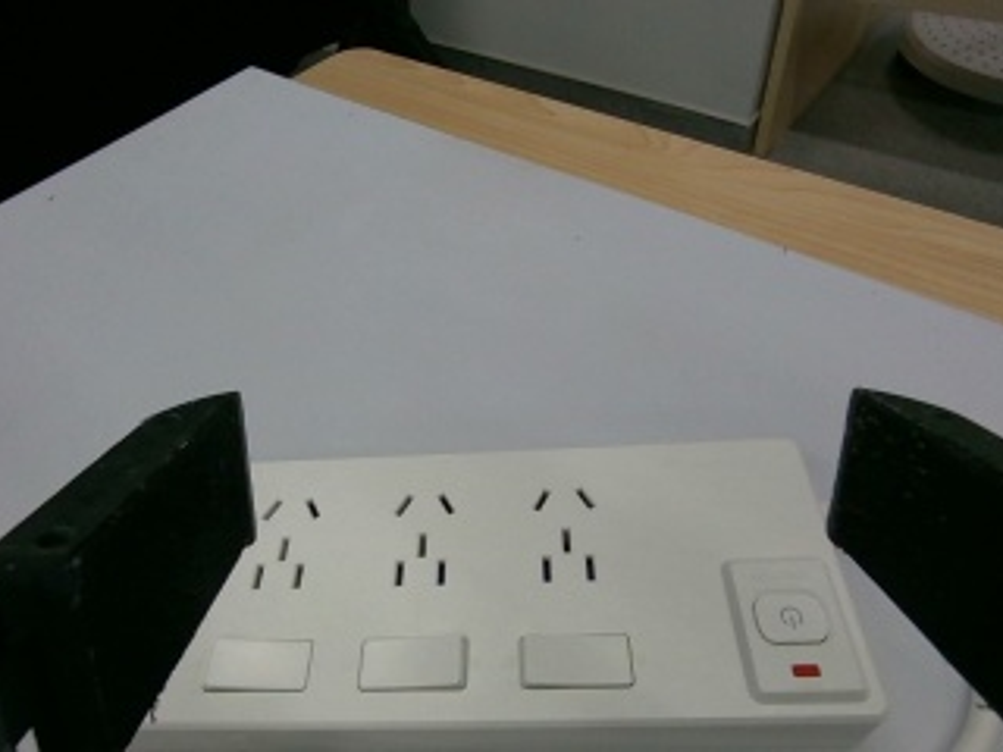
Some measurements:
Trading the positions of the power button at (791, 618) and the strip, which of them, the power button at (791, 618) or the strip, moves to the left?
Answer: the power button
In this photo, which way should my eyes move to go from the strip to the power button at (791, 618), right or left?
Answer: right
